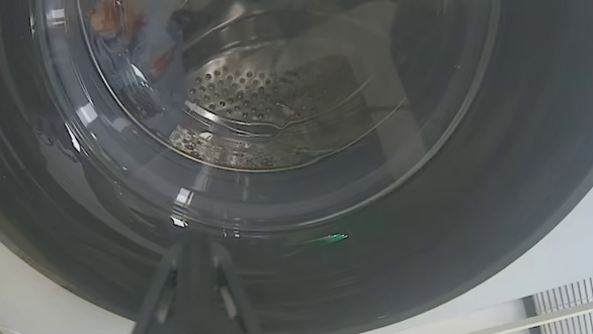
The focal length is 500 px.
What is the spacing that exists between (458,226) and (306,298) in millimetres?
126

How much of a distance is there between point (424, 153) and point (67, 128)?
10.23 inches

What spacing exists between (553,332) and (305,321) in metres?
1.403

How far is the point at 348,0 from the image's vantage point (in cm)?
34.2

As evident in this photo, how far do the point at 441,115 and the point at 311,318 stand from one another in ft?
0.605

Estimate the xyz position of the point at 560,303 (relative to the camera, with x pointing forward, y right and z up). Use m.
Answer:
(1.462, 0.718, -0.379)

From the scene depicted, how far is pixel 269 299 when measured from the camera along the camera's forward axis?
39.9 cm

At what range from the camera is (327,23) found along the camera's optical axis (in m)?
0.349

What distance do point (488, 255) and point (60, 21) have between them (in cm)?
34.8

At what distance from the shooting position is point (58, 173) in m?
0.347

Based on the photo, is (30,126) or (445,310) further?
(445,310)

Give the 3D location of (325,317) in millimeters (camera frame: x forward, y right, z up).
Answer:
(403, 23, -122)

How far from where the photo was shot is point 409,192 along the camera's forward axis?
1.242 ft

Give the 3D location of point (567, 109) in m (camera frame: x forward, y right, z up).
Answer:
(0.338, 0.165, 0.034)

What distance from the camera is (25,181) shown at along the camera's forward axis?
0.340 meters

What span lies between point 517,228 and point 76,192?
12.59 inches

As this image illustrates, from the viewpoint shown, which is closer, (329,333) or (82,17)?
(82,17)

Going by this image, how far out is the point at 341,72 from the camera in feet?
1.197

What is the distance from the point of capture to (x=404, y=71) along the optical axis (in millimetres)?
359

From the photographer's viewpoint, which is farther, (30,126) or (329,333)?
(329,333)

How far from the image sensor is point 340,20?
1.142 ft
